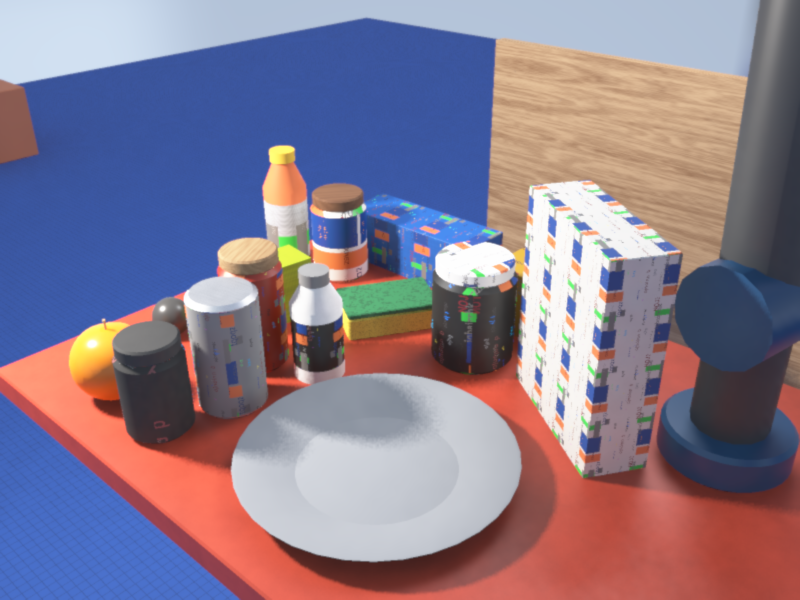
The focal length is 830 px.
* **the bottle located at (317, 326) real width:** 50 millimeters
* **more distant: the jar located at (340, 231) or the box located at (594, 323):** the jar
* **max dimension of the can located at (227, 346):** 132 millimeters
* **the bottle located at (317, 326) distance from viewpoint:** 799 millimeters
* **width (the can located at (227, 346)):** 64 millimeters
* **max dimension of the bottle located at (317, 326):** 119 millimeters
